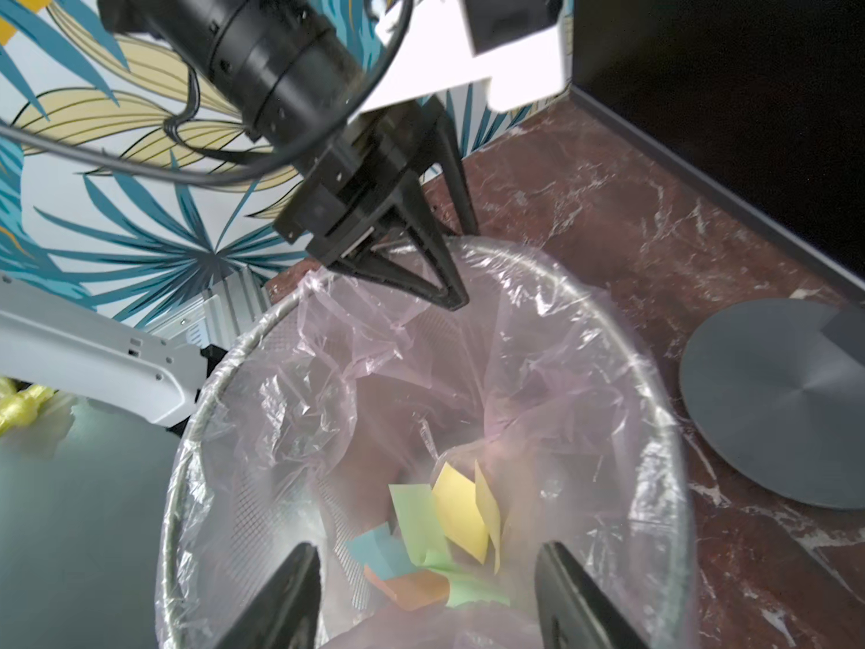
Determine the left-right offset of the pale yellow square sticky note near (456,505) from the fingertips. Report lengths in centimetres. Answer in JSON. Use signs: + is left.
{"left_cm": -2.3}
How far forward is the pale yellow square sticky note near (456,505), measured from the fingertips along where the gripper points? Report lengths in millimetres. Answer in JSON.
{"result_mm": 174}
